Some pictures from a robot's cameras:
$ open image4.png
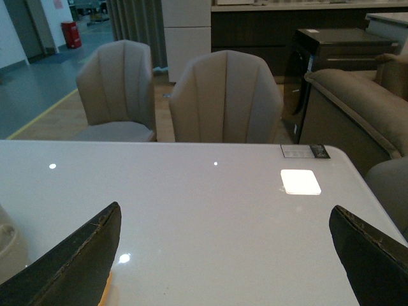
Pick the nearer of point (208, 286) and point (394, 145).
Point (208, 286)
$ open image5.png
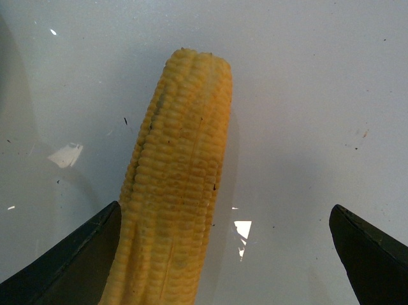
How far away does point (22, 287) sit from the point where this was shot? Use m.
0.060 meters
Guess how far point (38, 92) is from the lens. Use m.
0.166 meters
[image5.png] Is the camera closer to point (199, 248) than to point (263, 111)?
Yes
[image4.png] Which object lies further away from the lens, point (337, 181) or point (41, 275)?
Point (337, 181)
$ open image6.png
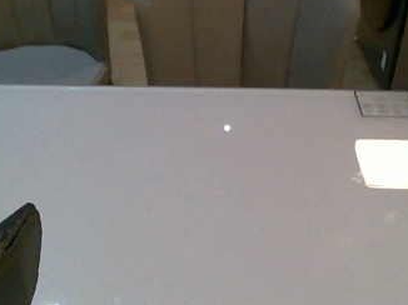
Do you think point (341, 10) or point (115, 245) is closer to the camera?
Point (115, 245)
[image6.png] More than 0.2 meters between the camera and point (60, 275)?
Yes
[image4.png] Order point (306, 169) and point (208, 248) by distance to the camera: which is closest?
Point (208, 248)
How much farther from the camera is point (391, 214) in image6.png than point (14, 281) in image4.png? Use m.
0.547 meters
